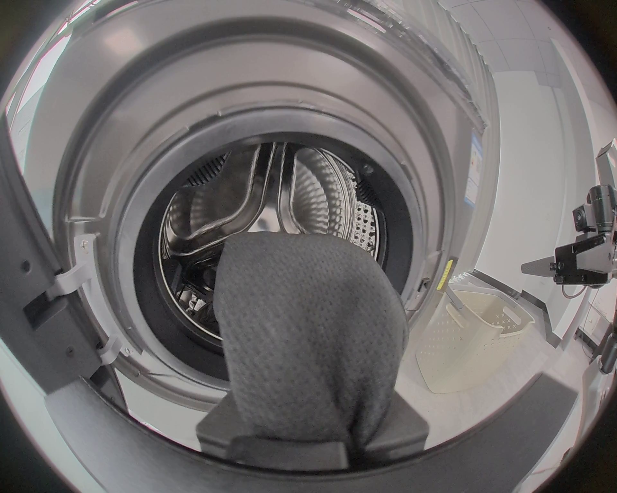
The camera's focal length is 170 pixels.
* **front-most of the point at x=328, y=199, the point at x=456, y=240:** the point at x=456, y=240
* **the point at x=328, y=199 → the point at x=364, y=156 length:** 34.6 centimetres
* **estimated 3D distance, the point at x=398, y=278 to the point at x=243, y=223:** 32.4 centimetres
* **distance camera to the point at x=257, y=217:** 36.5 centimetres
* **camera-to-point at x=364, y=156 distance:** 12.3 centimetres
